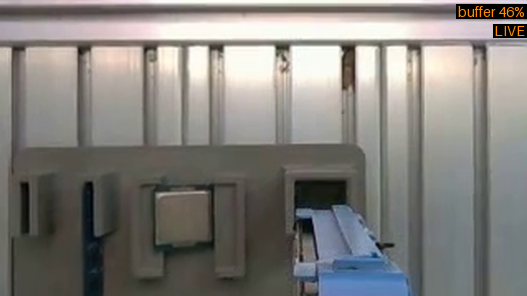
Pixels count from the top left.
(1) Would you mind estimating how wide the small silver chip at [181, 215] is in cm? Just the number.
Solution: 3.2
